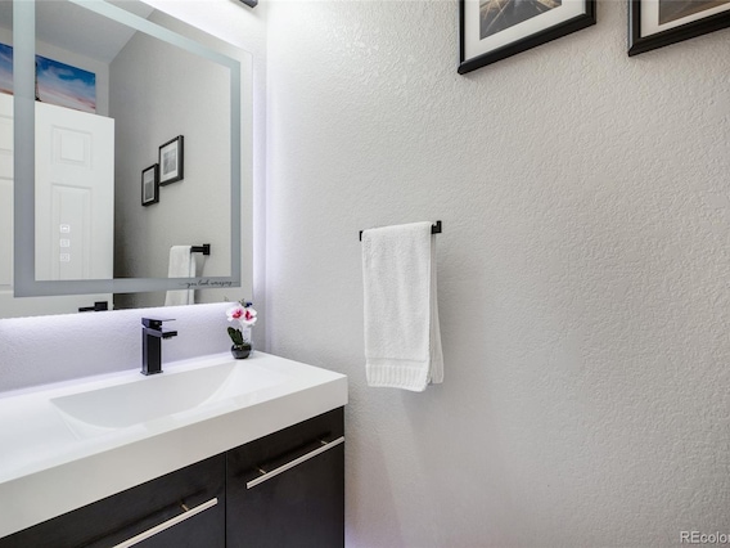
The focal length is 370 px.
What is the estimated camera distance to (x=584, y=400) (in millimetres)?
862

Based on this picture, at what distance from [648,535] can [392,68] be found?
1.34 metres

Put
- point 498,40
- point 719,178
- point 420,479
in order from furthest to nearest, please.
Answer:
1. point 420,479
2. point 498,40
3. point 719,178

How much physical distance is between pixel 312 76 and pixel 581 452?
57.0 inches

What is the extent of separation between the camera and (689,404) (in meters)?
0.75

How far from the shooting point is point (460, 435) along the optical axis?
3.43ft

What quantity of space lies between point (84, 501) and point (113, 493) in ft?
0.16

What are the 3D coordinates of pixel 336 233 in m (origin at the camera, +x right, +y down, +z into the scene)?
(-0.11, -0.15, 1.33)

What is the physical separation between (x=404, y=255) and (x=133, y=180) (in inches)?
37.2

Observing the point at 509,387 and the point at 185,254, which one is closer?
the point at 509,387

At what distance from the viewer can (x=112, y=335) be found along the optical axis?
1169 millimetres

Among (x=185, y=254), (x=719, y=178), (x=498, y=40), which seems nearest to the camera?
(x=719, y=178)

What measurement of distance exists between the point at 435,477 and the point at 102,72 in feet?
5.27

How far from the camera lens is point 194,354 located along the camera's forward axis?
4.52ft

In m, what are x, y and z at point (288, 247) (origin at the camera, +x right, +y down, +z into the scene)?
(-0.31, -0.11, 1.50)

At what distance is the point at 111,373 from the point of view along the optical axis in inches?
45.9

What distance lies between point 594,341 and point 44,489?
43.7 inches

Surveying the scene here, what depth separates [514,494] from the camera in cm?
96

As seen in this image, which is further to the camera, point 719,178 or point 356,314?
point 356,314

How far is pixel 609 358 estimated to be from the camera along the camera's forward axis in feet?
2.73

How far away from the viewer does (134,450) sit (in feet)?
2.36

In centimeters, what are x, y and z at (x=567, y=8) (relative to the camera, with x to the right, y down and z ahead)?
(45, -59, 85)
